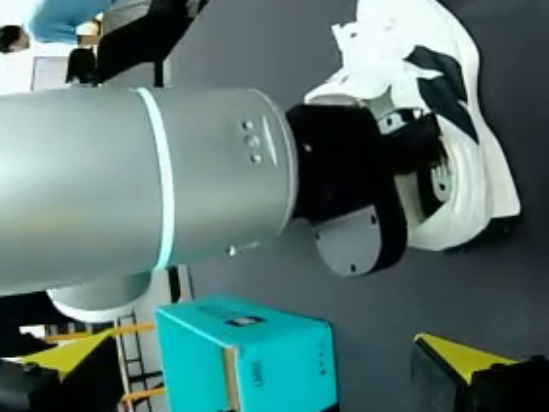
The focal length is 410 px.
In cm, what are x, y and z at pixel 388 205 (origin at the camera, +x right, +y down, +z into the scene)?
(7.5, 0.0, 26.0)

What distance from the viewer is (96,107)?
17.3 cm

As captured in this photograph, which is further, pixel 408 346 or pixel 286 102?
pixel 286 102

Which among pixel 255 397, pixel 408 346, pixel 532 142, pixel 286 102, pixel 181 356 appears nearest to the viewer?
pixel 532 142

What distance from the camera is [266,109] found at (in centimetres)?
21.6

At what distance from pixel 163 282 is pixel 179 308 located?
2.735m

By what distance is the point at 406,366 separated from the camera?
1.484ft

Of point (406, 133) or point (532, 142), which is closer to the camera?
point (406, 133)

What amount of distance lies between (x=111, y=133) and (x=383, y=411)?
1.613 ft

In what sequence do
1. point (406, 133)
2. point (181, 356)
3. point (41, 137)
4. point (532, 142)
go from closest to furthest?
point (41, 137) < point (406, 133) < point (532, 142) < point (181, 356)

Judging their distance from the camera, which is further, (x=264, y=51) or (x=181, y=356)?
(x=181, y=356)

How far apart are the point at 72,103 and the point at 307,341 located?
1.540 feet

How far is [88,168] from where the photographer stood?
16.1cm

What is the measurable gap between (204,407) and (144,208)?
835mm

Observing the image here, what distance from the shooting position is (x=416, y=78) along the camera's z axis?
1.049 ft

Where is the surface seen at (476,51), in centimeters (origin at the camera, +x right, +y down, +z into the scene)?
(19.7, -14.7, 34.3)

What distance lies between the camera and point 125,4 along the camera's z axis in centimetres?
305.0

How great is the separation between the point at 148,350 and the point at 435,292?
129.28 inches

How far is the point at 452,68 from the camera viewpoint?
1.088 feet

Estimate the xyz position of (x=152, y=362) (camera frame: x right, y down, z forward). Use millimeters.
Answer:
(-1040, 1352, 3240)

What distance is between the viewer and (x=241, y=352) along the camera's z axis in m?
0.496

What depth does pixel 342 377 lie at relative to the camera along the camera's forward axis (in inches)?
22.00

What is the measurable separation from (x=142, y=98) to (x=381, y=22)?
10.42 inches
